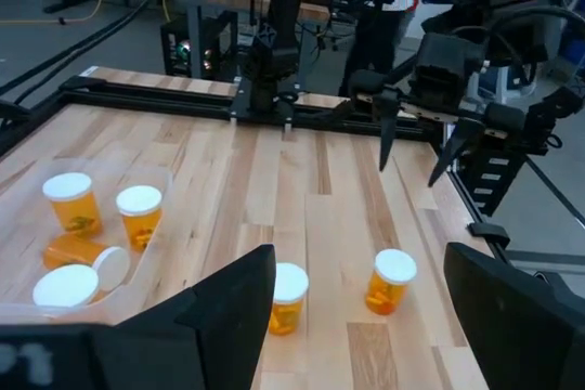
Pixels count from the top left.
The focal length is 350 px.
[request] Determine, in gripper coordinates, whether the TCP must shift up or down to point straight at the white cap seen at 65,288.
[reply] Down.
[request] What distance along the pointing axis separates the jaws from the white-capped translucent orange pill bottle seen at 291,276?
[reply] 19.7 centimetres.
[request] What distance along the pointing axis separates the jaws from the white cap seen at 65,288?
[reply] 14.6 centimetres.
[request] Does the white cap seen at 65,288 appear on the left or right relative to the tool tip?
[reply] Left.
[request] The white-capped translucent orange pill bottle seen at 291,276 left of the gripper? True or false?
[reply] True.
